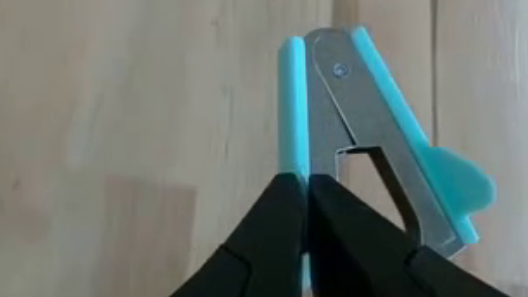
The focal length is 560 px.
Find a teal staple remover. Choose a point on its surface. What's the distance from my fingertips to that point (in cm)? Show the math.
Where the fingertips would meet: pixel (314, 205), depth ≈ 10.9 cm
Teal staple remover: pixel (345, 114), depth ≈ 12.4 cm
Forward = object depth - fingertip depth = 12.4 - 10.9 = 1.5 cm
Right of the fingertips ≈ 0.8 cm
Down from the fingertips ≈ -1.7 cm
Total distance = sqrt(forward^2 + right^2 + down^2) = sqrt(1.5^2 + 0.8^2 + (-1.7)^2) = 2.4 cm
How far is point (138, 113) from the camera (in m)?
0.188
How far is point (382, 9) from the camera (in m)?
0.227
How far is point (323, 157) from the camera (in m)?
0.118
